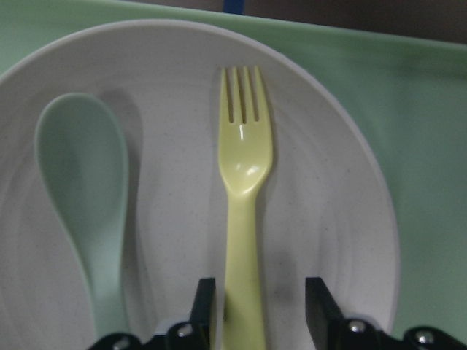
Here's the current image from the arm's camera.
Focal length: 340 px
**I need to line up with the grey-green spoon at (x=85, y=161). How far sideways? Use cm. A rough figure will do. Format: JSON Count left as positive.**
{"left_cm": 8}

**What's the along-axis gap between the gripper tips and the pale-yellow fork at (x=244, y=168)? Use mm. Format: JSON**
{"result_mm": 7}

